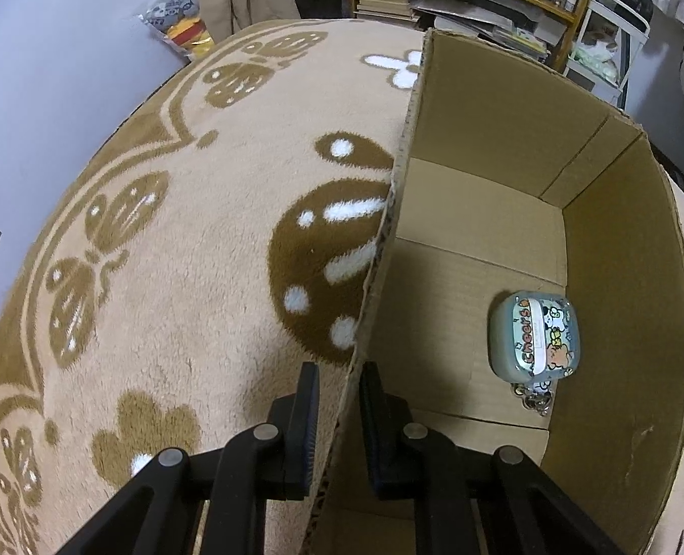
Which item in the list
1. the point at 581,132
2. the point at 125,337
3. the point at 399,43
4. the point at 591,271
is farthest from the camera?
the point at 399,43

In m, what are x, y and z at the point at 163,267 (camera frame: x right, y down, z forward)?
(-0.128, -0.008, 0.198)

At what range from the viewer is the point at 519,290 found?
6.48 inches

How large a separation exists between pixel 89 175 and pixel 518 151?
1.366 ft

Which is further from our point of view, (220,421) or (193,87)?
(193,87)

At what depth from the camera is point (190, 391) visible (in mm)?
167

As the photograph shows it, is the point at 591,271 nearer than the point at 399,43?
Yes

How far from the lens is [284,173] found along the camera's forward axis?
0.712ft

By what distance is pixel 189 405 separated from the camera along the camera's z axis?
0.539 ft

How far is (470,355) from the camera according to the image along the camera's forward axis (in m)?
0.168

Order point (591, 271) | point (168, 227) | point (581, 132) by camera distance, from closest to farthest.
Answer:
point (581, 132) → point (591, 271) → point (168, 227)

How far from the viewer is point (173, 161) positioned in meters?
0.240

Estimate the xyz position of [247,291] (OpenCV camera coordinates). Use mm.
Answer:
(-58, 8, 186)

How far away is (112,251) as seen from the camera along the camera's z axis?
211 mm

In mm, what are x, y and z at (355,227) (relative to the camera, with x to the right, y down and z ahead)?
(9, -32, 196)

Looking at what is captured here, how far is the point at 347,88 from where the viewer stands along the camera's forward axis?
255 millimetres

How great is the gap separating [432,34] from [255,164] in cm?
16.0

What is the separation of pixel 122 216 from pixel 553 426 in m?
0.369

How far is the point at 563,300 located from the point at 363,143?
0.178m

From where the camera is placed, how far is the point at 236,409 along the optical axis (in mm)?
163

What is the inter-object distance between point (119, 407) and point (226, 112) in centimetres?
27.2

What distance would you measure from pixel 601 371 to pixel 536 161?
5.42 inches

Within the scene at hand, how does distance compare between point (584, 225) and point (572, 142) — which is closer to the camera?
point (572, 142)
